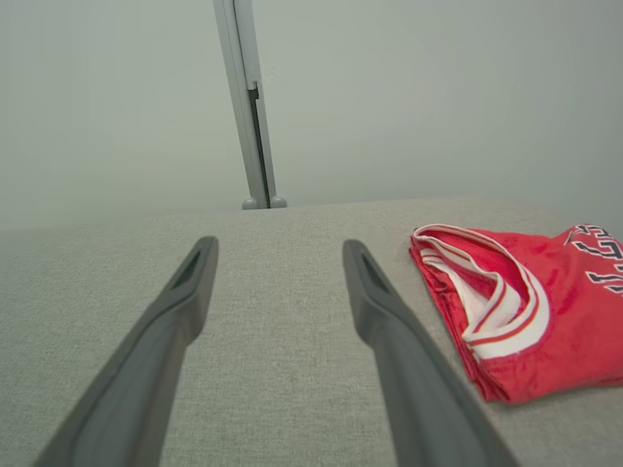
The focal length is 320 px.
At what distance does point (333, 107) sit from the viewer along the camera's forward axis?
0.647 meters

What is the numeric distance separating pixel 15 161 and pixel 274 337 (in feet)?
2.908

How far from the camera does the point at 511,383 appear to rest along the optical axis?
0.199 m

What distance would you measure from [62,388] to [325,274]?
0.239 meters

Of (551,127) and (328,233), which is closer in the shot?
(328,233)

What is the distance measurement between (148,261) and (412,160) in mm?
566

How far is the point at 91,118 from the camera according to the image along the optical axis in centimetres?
66.1

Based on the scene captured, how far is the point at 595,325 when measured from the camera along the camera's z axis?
0.757 feet

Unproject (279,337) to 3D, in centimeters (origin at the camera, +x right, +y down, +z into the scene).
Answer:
(-2.6, 8.4, 25.7)

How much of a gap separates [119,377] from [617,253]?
40.7 centimetres

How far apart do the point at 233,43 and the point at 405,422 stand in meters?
0.681

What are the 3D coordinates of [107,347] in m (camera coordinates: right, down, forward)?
(-0.172, 0.097, 0.253)

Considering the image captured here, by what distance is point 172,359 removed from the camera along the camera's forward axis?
0.068 meters

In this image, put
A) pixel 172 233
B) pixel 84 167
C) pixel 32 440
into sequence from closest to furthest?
pixel 32 440 → pixel 172 233 → pixel 84 167

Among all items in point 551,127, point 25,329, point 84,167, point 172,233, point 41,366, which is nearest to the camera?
point 41,366

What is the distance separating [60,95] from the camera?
0.635m

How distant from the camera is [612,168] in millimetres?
696

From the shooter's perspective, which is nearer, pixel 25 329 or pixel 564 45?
pixel 25 329

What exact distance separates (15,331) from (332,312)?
302 mm

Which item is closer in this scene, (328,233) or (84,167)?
(328,233)

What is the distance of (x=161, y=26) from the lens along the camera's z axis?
1.871 ft

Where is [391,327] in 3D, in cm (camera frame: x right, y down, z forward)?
(1.8, 2.2, 7.6)

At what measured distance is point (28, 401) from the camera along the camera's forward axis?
217 mm
